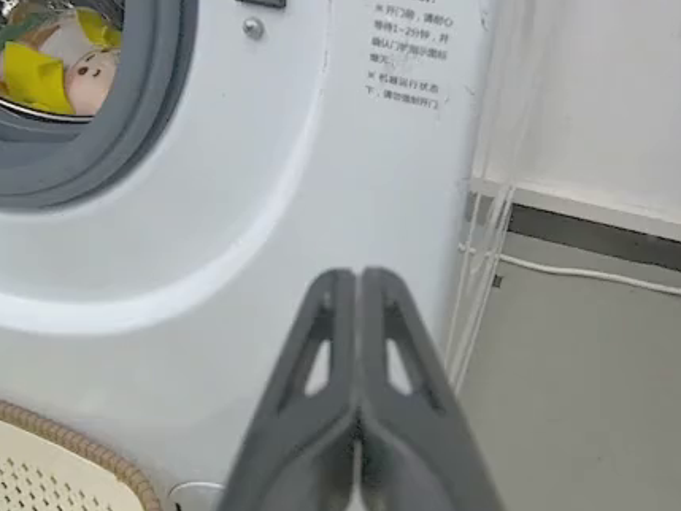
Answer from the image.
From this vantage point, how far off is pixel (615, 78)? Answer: 823 millimeters or so.
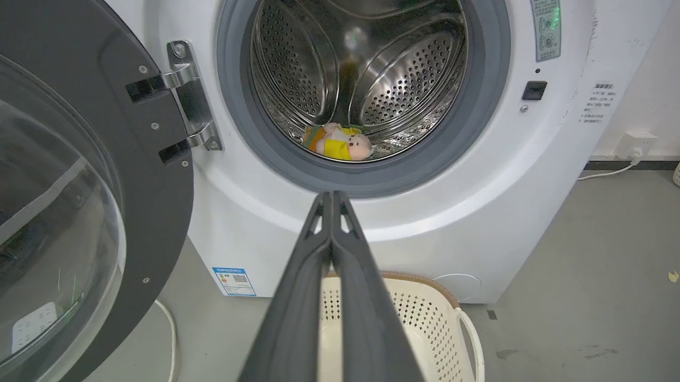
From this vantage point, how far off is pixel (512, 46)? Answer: 286 millimeters or so.
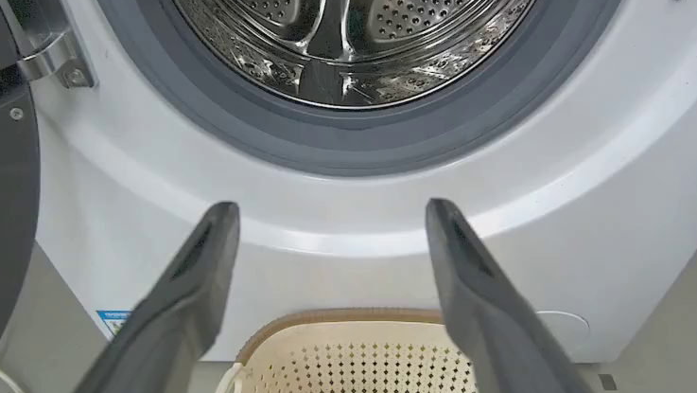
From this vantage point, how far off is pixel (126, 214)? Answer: 428 millimeters or so.
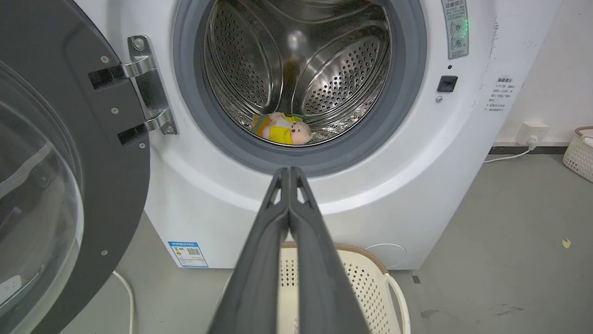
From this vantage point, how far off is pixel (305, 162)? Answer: 424 millimeters or so.
